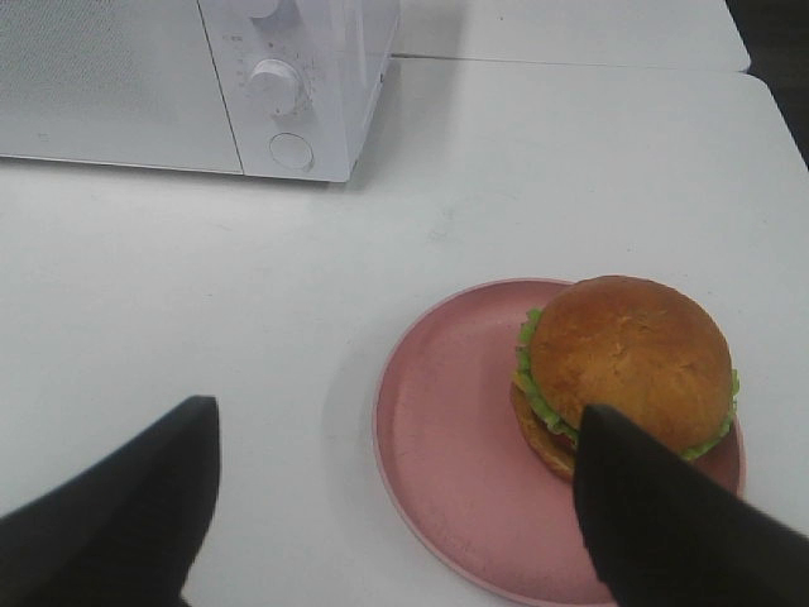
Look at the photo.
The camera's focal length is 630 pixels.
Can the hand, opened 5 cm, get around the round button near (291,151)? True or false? true
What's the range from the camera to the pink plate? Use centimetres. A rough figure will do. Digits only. 36
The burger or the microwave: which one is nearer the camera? burger
